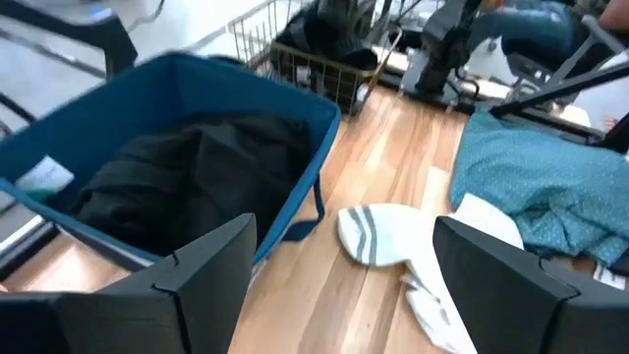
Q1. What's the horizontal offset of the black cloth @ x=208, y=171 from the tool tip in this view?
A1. left: 138 millimetres

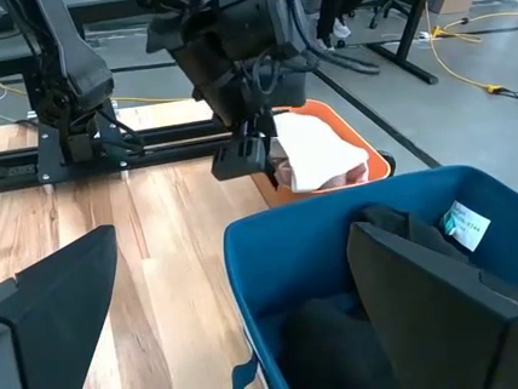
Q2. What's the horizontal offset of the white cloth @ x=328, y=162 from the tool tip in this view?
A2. right: 144 millimetres

